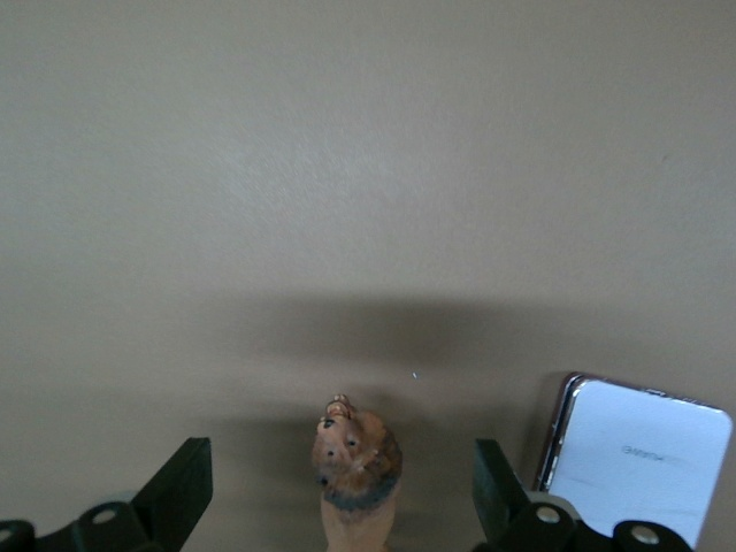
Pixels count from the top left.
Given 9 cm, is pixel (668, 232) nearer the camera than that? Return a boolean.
false
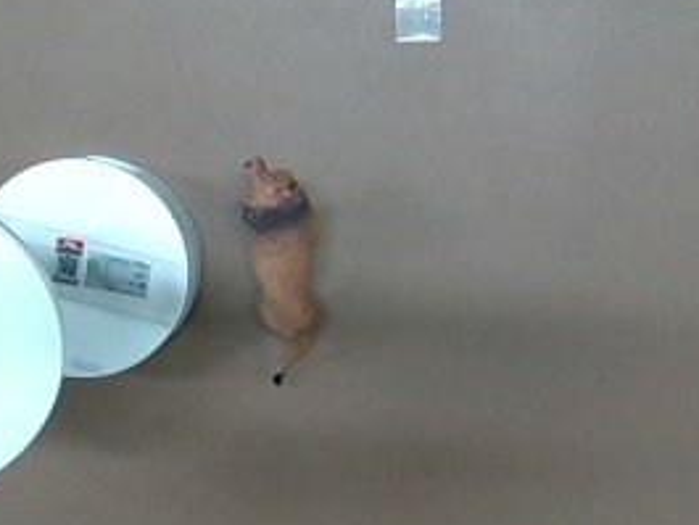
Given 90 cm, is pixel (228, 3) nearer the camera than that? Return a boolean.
true
